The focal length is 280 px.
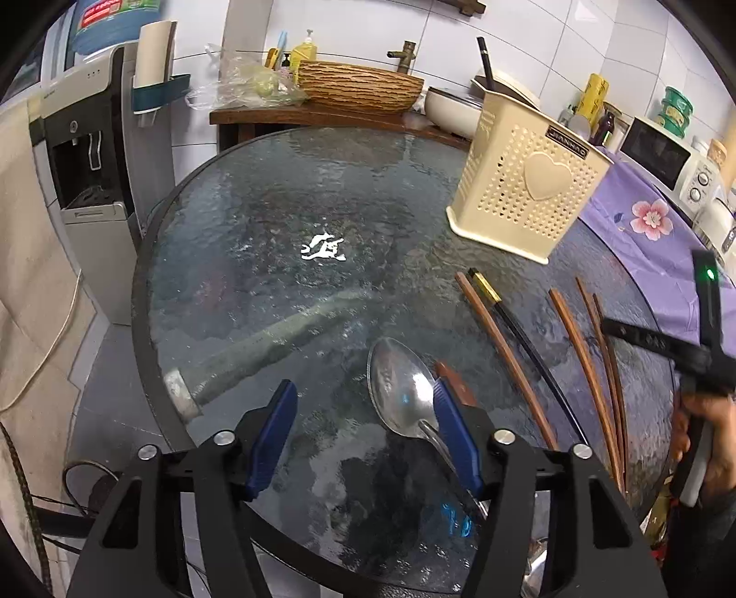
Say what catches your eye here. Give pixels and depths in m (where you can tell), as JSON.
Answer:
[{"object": "metal spoon", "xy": [400, 396], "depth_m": 0.134}, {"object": "glass bench", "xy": [276, 221]}]

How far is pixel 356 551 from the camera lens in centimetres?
9.3

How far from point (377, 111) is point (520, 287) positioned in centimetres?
66.7

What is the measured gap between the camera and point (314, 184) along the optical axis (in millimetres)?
298

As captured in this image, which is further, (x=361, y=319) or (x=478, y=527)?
(x=361, y=319)

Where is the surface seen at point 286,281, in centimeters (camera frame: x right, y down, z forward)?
(-5.7, -1.9, 19.2)

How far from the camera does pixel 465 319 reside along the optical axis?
0.202 meters

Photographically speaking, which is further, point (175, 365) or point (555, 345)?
point (555, 345)

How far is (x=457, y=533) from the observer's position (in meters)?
0.104

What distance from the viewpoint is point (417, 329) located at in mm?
186

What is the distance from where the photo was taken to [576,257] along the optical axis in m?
0.342

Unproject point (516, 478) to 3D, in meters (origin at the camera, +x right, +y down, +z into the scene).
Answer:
(0.038, 0.043, 0.055)

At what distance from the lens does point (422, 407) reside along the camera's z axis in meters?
0.135

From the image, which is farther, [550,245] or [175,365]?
[550,245]

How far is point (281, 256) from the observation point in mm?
207

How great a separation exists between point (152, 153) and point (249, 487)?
0.872 meters

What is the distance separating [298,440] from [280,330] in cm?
6.8

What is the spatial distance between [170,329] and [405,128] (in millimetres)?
716
